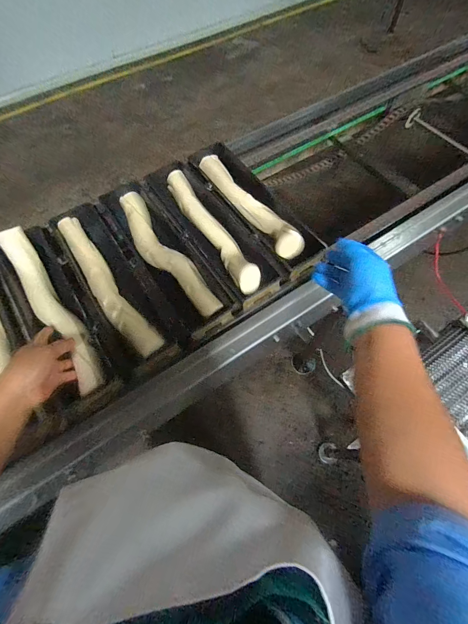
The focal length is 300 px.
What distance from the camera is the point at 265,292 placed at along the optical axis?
1.874ft

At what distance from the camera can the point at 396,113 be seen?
3.209 ft

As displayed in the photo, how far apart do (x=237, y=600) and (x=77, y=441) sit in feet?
1.381

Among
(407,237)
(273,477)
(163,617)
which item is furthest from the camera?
(273,477)

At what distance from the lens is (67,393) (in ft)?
1.571

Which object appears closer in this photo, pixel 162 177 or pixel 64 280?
pixel 64 280

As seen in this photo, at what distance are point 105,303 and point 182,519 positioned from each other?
0.403m

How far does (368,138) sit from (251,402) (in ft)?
3.684

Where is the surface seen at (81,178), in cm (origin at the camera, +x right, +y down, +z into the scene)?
(-122.8, -107.1, 239.4)

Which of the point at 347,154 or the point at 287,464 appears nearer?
the point at 347,154

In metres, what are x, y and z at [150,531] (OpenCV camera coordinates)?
(-0.066, 0.174, 0.237)

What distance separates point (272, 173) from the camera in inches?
37.81

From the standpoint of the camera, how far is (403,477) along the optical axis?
0.285 m

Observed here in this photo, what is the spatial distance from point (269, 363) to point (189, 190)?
3.113 ft

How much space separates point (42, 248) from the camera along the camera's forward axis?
1.981 ft

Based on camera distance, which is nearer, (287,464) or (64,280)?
(64,280)

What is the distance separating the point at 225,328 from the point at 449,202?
1.905ft

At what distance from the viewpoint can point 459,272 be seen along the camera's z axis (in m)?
1.800

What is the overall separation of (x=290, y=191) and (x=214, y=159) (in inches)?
12.46

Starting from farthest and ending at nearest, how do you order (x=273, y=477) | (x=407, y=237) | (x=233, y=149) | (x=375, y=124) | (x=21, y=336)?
(x=273, y=477) → (x=375, y=124) → (x=233, y=149) → (x=407, y=237) → (x=21, y=336)

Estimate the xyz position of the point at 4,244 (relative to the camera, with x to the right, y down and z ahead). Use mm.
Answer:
(-449, -133, 583)

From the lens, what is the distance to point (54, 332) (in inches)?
20.47

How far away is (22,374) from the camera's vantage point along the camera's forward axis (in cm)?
38.7
